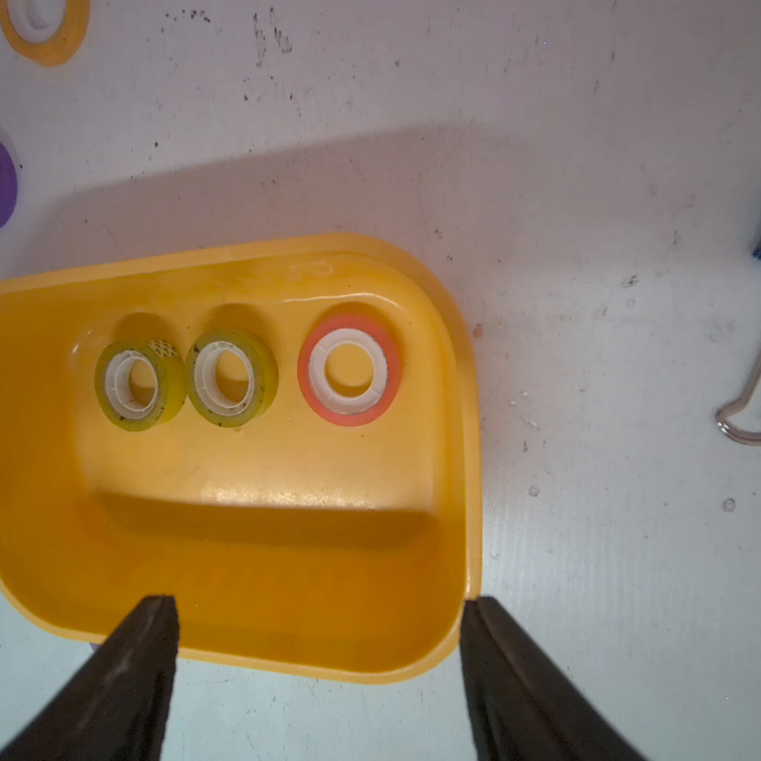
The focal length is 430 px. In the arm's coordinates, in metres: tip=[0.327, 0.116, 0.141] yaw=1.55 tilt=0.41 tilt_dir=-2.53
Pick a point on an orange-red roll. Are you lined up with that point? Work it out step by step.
Orange-red roll: at (349, 417)
Going straight down, the gripper lands at: (397, 451)
Error right in the image ~ -0.023 m
Error up in the image ~ 0.017 m
Image right, in the arm's axes = (cos(yaw), sin(yaw)) = (cos(1.55), sin(1.55)) = (0.021, 1.000)
Image up, in the arm's axes = (-sin(yaw), cos(yaw)) = (-1.000, 0.021)
Move = error right * image right + error up * image up = -0.023 * (0.021, 1.000) + 0.017 * (-1.000, 0.021) = (-0.017, -0.023) m
Target = tip + move = (0.327, 0.116) + (-0.017, -0.023) = (0.310, 0.093) m
Distance to move = sqrt((-0.017)**2 + (-0.023)**2) = 0.029 m
Lined up (within 0.02 m)? 0.029 >= 0.02, so no
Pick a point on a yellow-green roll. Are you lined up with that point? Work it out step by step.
Yellow-green roll: at (167, 395)
Going straight down, the gripper lands at: (397, 451)
Error right in the image ~ -0.123 m
Error up in the image ~ 0.024 m
Image right, in the arm's axes = (cos(yaw), sin(yaw)) = (cos(1.55), sin(1.55)) = (0.021, 1.000)
Image up, in the arm's axes = (-sin(yaw), cos(yaw)) = (-1.000, 0.021)
Move = error right * image right + error up * image up = -0.123 * (0.021, 1.000) + 0.024 * (-1.000, 0.021) = (-0.027, -0.122) m
Target = tip + move = (0.327, 0.116) + (-0.027, -0.122) = (0.300, -0.006) m
Distance to move = sqrt((-0.027)**2 + (-0.122)**2) = 0.125 m
Lined up (within 0.02 m)? 0.125 >= 0.02, so no
